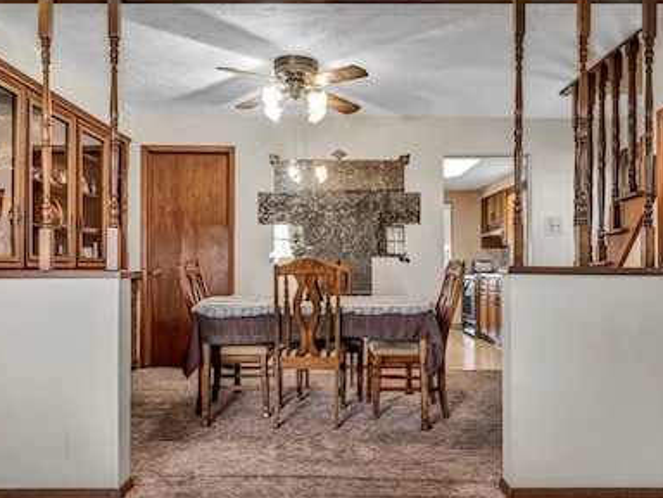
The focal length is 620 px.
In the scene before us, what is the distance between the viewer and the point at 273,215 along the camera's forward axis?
19.6ft

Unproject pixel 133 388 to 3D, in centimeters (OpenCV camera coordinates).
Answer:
(-154, 109, 475)

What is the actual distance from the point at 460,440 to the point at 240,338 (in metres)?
1.41

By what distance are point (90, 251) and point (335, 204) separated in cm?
229

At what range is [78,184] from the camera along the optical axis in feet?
15.9

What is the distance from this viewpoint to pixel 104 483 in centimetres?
241

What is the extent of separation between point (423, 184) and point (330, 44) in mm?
2220

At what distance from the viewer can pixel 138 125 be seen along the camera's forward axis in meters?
5.94

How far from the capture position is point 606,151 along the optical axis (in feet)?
16.5

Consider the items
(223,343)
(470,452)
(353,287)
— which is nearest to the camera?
(470,452)

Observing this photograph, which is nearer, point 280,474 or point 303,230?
point 280,474

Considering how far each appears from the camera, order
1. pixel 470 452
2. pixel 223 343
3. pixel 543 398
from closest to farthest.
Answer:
1. pixel 543 398
2. pixel 470 452
3. pixel 223 343

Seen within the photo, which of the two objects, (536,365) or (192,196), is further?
(192,196)

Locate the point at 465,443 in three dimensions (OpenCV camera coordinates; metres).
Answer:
(0.72, 1.05, 3.32)

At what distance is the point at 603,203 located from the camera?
436cm

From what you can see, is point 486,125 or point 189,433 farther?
point 486,125

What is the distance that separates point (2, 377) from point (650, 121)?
9.28 feet

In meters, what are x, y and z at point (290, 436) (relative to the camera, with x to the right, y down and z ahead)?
(-0.23, 1.05, 3.42)

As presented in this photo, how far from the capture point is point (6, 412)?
2.42m

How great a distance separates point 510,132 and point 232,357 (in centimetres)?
372

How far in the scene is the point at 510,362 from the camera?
99.9 inches

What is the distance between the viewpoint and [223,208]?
5.97m

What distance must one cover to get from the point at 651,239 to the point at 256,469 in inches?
78.7
